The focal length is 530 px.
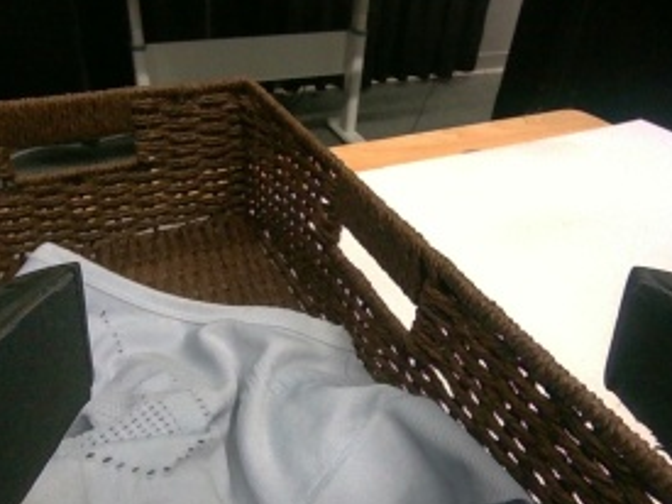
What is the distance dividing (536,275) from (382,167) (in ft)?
0.642

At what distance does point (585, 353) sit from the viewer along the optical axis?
35.6 cm

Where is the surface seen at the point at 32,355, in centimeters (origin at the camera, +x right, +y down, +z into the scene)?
(-4.2, 1.5, 7.0)

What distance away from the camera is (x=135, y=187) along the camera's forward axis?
0.379 m

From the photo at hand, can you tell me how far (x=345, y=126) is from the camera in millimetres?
1976

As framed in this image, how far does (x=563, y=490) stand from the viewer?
0.608 feet

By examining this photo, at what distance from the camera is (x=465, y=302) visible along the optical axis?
0.685 ft

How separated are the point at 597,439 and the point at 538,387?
2.5cm

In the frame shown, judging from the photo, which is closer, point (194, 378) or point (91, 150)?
point (194, 378)

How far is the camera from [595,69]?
1.420 m

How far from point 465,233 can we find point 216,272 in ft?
0.703

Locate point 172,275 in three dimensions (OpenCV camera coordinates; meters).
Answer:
(-0.118, 0.017, 0.372)

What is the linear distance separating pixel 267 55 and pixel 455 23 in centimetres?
111.1

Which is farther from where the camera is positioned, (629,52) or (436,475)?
(629,52)

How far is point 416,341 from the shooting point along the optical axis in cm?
24.4

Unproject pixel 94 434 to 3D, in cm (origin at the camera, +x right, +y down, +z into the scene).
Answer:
(-9.6, 7.2, 20.0)

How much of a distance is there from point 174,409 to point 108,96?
224mm

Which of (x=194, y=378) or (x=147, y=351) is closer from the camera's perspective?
(x=194, y=378)

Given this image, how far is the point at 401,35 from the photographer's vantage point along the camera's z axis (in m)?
2.429

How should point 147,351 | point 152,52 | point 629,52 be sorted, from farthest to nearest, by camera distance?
point 152,52
point 629,52
point 147,351

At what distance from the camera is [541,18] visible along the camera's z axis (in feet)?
4.947

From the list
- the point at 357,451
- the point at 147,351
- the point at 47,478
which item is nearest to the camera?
the point at 47,478
